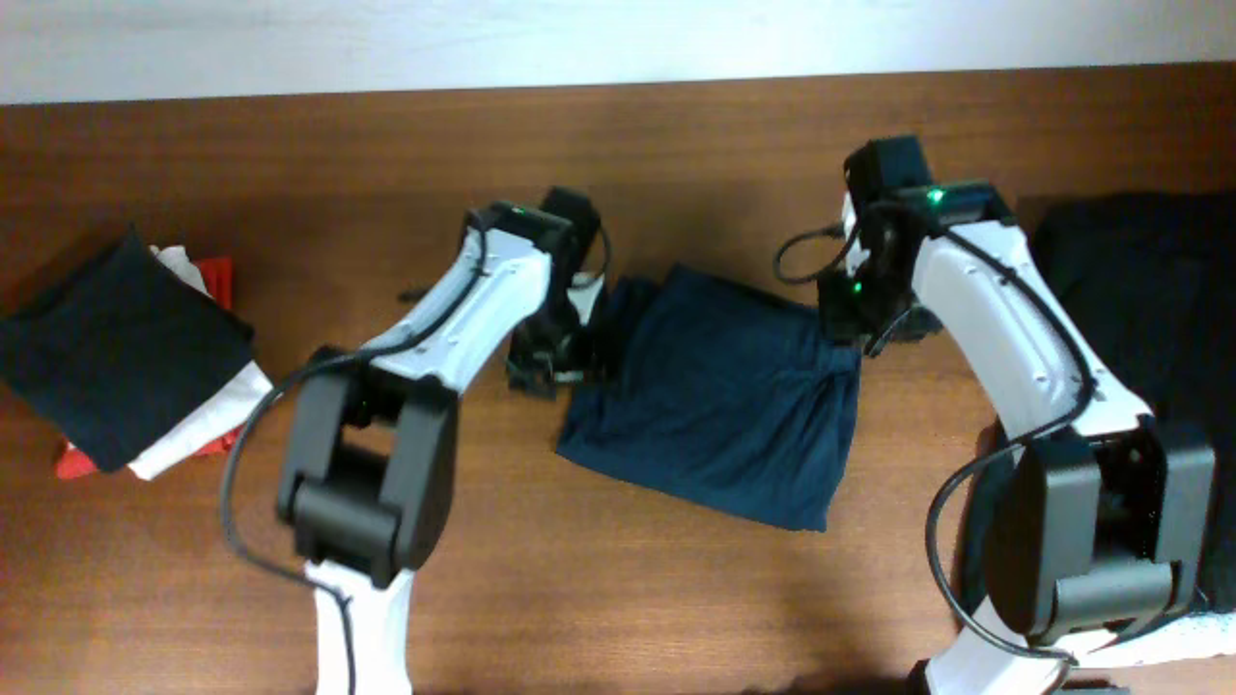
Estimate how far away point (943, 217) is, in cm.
59.4
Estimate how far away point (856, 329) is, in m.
0.775
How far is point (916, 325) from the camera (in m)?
0.774
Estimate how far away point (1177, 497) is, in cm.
46.1
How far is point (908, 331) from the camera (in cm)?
77.3
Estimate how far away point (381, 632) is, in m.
0.594
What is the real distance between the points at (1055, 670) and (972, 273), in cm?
26.8
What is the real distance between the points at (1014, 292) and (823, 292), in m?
0.250
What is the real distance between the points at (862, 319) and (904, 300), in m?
0.074
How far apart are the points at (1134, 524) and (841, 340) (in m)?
0.335
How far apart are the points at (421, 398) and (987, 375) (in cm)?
34.5
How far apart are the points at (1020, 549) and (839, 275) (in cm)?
35.1
